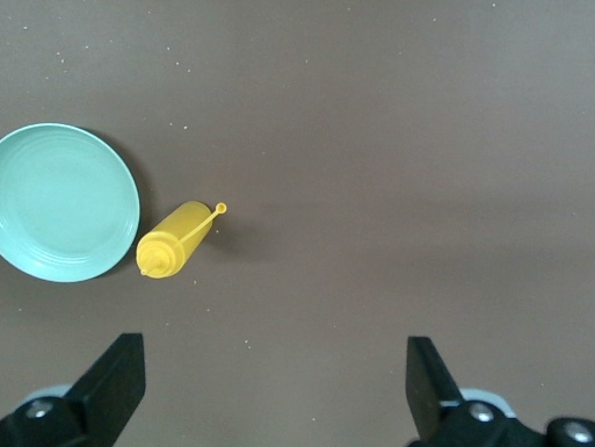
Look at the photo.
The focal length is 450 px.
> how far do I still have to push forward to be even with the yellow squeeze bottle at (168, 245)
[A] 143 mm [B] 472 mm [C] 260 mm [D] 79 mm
C
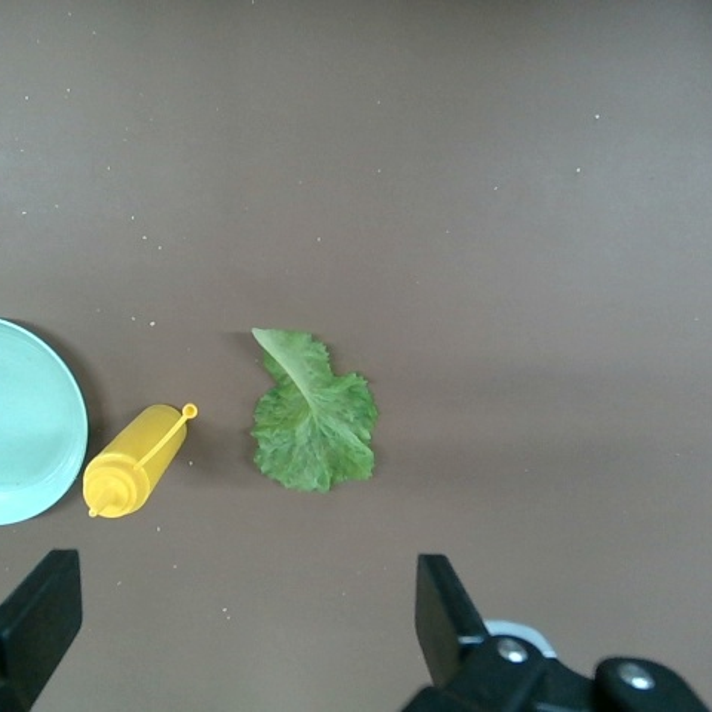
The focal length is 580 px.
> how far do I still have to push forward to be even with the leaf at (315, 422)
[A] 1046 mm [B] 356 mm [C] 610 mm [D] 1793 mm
B
